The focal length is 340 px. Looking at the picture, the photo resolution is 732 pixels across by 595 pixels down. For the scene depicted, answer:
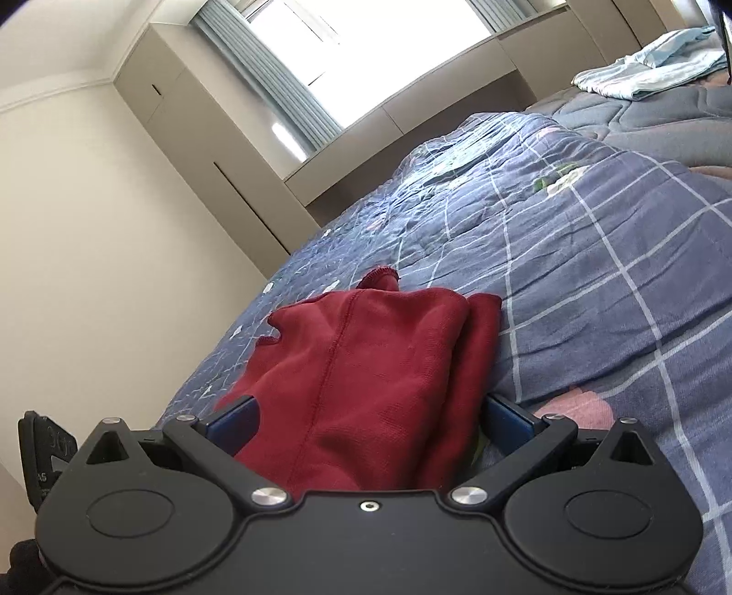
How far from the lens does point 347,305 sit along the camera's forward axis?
189 mm

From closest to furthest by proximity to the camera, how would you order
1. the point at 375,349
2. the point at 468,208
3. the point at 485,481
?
1. the point at 485,481
2. the point at 375,349
3. the point at 468,208

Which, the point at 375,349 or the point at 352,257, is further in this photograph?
the point at 352,257

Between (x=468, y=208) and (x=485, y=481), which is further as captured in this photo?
(x=468, y=208)

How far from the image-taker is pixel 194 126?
1638 mm

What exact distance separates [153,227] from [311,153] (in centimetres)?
111.1

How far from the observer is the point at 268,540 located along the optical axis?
4.4 cm

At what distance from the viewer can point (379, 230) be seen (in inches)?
23.45

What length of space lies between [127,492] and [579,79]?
3.776 feet

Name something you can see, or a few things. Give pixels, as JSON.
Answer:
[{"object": "bright window", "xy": [366, 41]}]

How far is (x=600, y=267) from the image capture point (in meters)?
0.152

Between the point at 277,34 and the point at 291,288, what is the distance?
2.210 m

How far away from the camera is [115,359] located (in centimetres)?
116.8

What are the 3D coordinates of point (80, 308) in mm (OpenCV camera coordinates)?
(-1291, -26, 1088)

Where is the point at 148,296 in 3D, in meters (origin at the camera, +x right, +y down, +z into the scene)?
(-1.112, -0.088, 1.426)

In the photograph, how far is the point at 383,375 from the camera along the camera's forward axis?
0.144 meters

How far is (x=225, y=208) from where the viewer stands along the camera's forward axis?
1929 millimetres

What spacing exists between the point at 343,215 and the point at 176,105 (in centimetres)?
150.2
